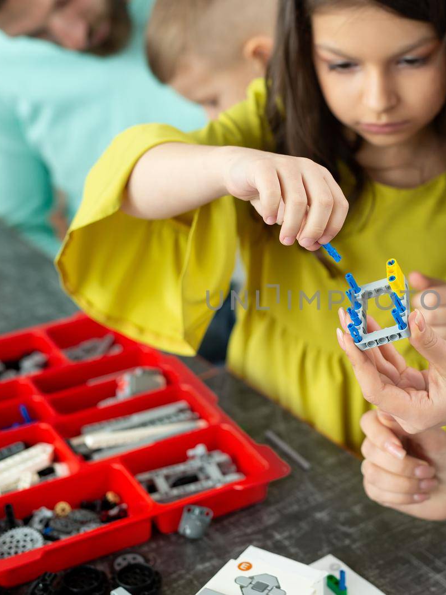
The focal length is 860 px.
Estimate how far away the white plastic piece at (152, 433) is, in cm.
91.8
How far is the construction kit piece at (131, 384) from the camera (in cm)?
100.3
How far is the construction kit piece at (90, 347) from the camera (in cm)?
110.6
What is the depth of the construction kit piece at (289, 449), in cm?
95.2
